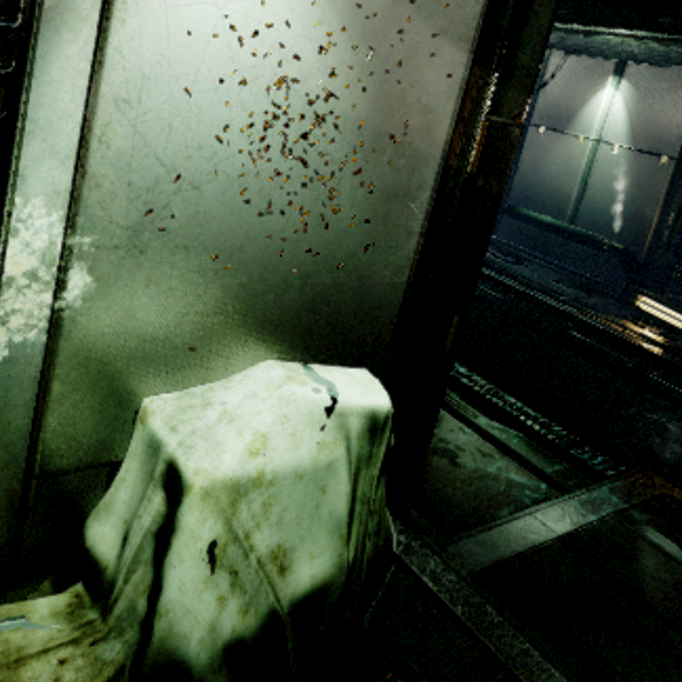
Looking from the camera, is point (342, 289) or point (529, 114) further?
point (529, 114)

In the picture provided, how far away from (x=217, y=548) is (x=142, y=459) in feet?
1.20

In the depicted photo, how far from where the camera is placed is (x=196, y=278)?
2.39 meters

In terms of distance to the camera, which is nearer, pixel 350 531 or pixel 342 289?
pixel 350 531

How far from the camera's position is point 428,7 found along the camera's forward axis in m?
2.47

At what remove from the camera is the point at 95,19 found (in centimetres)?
175

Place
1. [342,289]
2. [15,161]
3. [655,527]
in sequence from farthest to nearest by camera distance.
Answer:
[655,527] → [342,289] → [15,161]

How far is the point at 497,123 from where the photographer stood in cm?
302

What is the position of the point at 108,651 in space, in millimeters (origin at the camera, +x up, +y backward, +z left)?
(-803, -1971, 624)

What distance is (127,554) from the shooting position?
6.70 ft

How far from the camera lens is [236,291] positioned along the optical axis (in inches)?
99.6

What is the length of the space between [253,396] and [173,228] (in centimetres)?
63

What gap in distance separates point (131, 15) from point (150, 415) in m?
1.22

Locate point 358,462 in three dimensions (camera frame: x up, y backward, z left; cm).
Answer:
(-37, -227, -5)

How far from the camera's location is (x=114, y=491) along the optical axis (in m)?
2.15

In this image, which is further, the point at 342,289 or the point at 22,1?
the point at 342,289

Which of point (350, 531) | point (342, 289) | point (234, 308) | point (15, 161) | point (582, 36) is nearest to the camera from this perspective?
point (15, 161)

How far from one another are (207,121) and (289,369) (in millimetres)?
864

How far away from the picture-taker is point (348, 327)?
9.81 feet

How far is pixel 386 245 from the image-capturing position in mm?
2914

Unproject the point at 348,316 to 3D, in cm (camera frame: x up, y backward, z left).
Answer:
(12, -296, -3)

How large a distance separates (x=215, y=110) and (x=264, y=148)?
204 mm

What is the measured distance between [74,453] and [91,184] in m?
0.96
